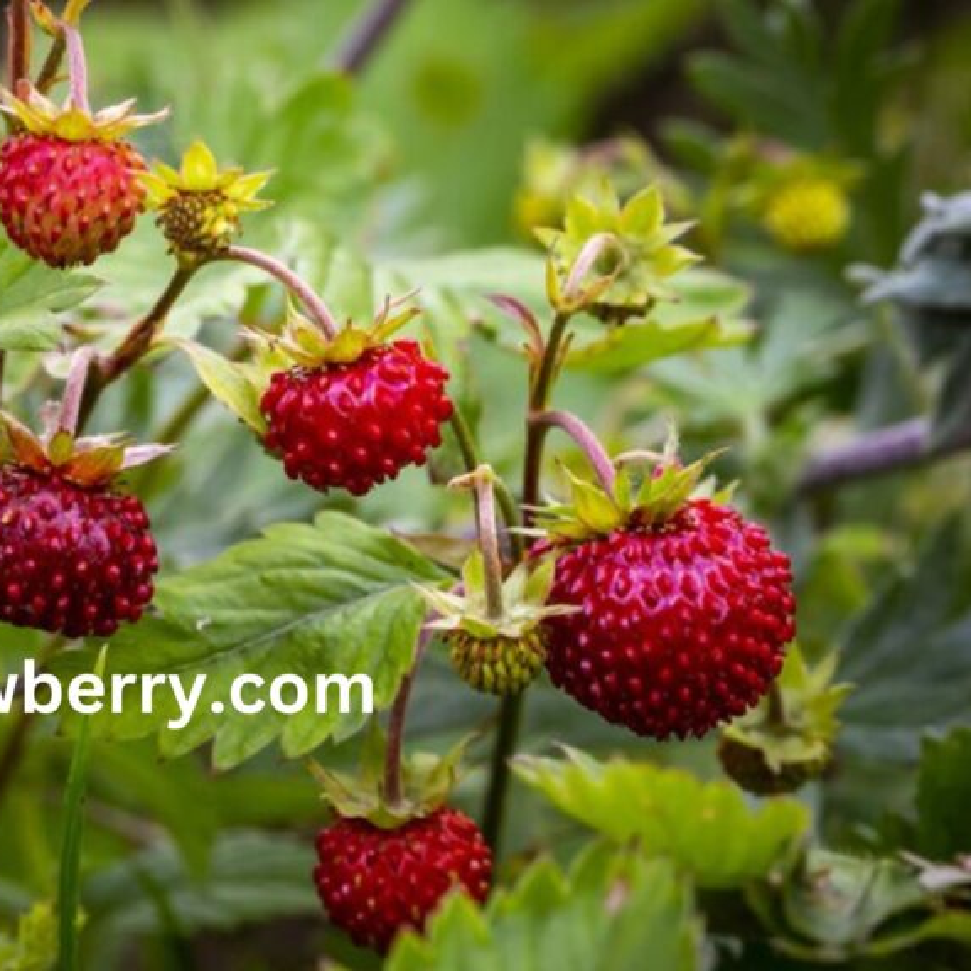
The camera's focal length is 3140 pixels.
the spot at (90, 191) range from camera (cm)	18.4
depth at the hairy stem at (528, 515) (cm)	20.5
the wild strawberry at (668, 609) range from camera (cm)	18.1
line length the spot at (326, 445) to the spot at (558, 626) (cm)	1.8
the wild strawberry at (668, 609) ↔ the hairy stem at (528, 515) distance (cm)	2.5
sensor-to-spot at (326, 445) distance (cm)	18.4
